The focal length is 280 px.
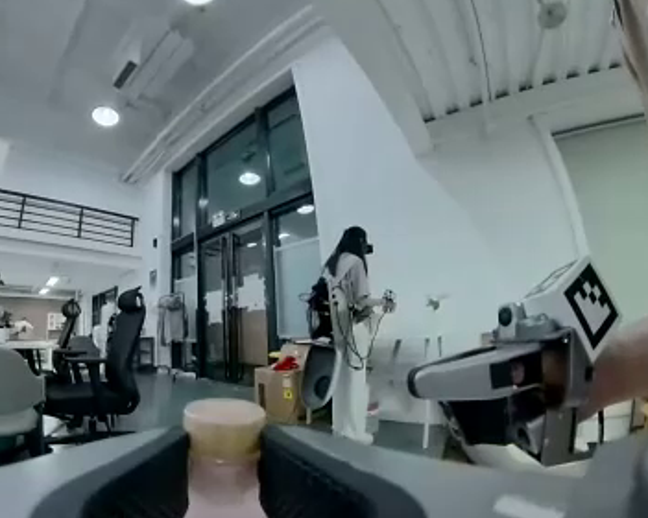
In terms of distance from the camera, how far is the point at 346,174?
312.1 centimetres

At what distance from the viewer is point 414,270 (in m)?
2.636

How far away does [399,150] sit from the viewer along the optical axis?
2873mm

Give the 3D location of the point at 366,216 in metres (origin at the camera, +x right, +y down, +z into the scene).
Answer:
(0.433, -0.428, 2.941)

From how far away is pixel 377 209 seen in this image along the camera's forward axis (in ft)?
9.513

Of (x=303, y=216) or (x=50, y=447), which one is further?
(x=303, y=216)

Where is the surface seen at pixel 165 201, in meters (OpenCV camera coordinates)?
(-3.172, -1.282, 5.080)

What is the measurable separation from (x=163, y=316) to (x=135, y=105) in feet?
14.047

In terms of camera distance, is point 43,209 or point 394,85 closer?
point 394,85

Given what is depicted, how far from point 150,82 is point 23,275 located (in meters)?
4.860

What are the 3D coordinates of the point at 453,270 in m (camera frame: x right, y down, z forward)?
(1.123, 0.078, 2.486)

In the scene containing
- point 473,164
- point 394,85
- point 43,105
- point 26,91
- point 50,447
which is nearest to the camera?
point 50,447

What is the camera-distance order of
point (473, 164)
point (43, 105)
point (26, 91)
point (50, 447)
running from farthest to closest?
point (43, 105) > point (26, 91) > point (473, 164) > point (50, 447)

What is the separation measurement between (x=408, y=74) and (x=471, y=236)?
1.380 m

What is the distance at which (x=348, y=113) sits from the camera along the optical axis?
3223 millimetres

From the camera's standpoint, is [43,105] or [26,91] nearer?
[26,91]

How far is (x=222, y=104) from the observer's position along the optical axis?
4.460 metres

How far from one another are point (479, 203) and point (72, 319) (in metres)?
3.573

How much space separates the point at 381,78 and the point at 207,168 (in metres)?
4.235

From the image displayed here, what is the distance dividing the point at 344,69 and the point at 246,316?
3592 millimetres

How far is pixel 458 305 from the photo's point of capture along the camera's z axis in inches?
95.11

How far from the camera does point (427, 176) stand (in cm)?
270.7

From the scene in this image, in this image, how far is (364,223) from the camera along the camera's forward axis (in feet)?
9.626
